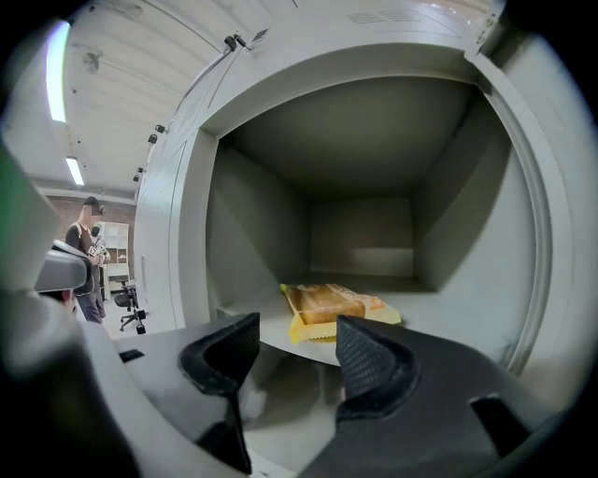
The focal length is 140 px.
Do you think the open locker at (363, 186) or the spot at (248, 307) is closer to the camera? spot at (248, 307)
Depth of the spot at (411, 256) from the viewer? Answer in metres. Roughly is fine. 0.34
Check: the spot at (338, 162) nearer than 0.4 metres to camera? Yes
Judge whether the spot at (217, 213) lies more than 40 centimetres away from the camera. No
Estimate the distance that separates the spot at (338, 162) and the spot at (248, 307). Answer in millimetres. 271
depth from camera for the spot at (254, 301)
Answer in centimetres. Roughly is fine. 20
